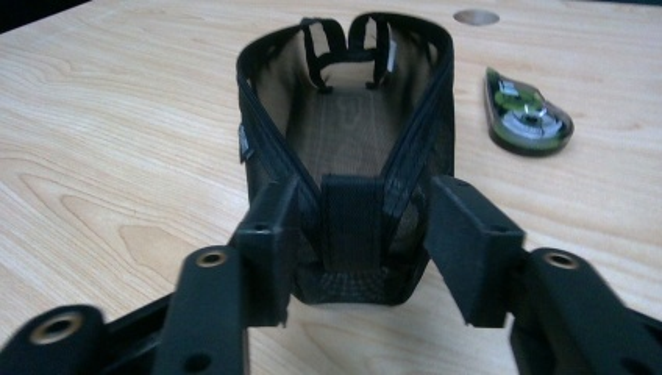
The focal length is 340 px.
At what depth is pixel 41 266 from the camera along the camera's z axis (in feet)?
0.60

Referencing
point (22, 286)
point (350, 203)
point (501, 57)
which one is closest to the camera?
point (350, 203)

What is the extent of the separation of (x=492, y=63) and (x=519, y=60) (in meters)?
0.03

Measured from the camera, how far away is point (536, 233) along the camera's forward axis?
179 millimetres

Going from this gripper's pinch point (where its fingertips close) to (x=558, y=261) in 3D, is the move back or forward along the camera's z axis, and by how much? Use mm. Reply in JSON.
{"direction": "back", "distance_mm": 46}

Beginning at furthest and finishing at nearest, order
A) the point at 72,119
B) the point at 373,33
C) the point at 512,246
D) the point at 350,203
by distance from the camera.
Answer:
the point at 72,119, the point at 373,33, the point at 350,203, the point at 512,246

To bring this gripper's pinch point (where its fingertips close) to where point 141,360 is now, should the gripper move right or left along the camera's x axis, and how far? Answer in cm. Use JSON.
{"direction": "left", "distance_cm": 4.2}

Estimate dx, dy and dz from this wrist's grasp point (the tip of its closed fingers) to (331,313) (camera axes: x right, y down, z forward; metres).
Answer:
(-0.008, 0.051, 0.043)

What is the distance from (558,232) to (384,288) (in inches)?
4.16

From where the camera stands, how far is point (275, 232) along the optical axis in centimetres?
7.1

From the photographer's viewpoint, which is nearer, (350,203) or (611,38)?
(350,203)

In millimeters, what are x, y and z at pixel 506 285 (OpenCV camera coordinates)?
(38, 21, 73)

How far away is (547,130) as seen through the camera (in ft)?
0.70

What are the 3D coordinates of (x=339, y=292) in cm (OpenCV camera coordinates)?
(0.4, 4.6, 14.8)

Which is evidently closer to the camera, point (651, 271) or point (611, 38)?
point (651, 271)

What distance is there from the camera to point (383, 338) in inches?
5.76

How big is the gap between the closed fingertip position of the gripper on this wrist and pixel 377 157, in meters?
0.12

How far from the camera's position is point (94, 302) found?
167mm

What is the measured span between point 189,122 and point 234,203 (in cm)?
10.5

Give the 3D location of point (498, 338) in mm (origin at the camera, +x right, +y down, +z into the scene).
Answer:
(72, 64, 143)

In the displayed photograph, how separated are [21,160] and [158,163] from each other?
110mm

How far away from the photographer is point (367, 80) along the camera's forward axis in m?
0.28

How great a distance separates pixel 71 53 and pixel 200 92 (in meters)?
0.21

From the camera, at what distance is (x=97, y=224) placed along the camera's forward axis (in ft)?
0.67

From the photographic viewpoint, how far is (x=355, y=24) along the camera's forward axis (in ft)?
0.83

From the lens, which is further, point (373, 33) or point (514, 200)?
point (373, 33)

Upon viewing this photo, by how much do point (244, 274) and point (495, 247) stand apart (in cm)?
5.2
